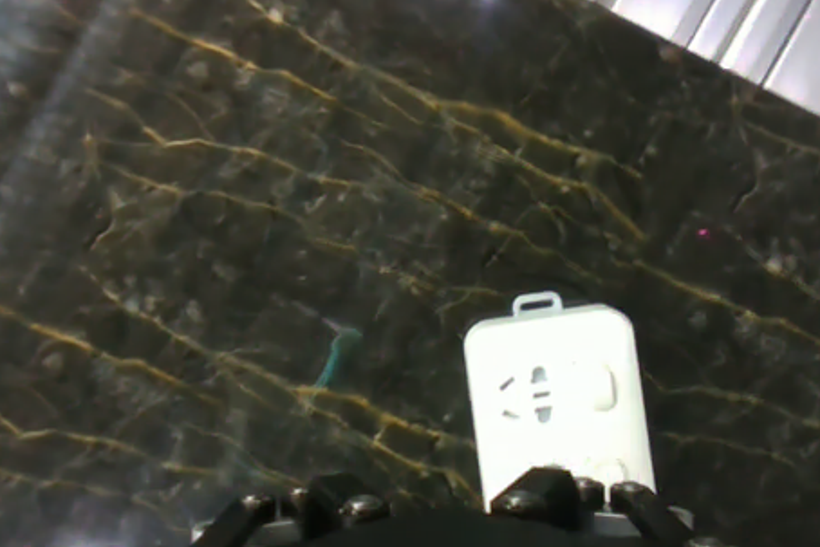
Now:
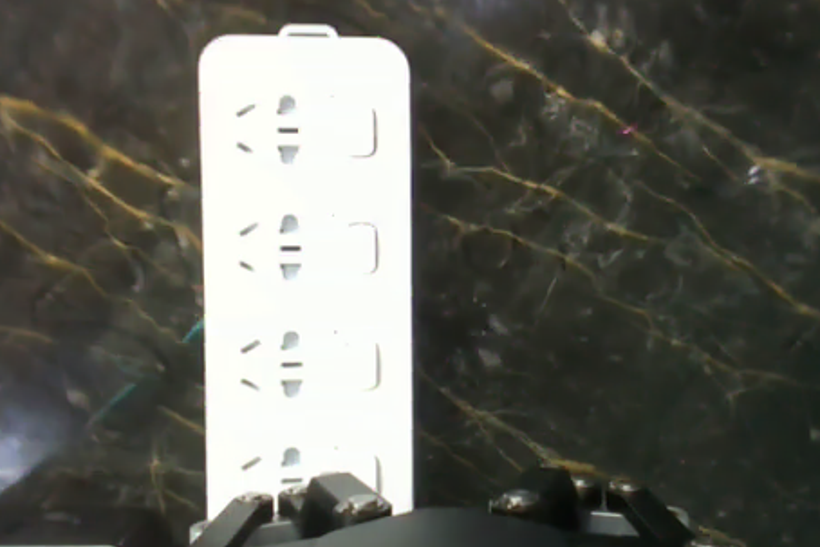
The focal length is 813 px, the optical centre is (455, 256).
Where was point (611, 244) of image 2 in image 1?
[809, 437]
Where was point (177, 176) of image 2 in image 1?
[443, 429]
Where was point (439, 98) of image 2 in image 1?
[647, 334]
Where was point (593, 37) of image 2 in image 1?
[769, 264]
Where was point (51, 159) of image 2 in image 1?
[343, 431]
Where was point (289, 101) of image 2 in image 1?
[542, 372]
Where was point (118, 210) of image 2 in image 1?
[399, 464]
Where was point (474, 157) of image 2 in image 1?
[681, 380]
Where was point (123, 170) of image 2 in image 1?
[400, 431]
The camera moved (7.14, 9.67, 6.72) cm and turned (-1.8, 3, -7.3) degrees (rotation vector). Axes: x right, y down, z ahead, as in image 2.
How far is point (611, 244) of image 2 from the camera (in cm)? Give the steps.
In image 1: (809, 437)
Lens distortion: small
Corrected for the turn = (809, 437) rotated by (1.8, -3, 7.3) degrees = (734, 447)
Parallax in y = 447 - 244 = 203 px
Pixels from centre = 447 - 256 = 191 px
Depth = (focal length * move down - pixels from centre * move ahead) / parallax = (813 * 9.67 - 191 * 6.72) / 203 = (7861.71 - 1283.52) / 203 = 6578.19 / 203 = 32.4 cm
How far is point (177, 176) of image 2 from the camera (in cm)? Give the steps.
In image 1: (443, 429)
Lens distortion: small
Corrected for the turn = (443, 429) rotated by (1.8, -3, 7.3) degrees = (380, 397)
Parallax in y = 397 - 176 = 221 px
Pixels from centre = 397 - 256 = 141 px
Depth = (focal length * move down - pixels from centre * move ahead) / parallax = (813 * 9.67 - 141 * 6.72) / 221 = (7861.71 - 947.52) / 221 = 6914.19 / 221 = 31.3 cm
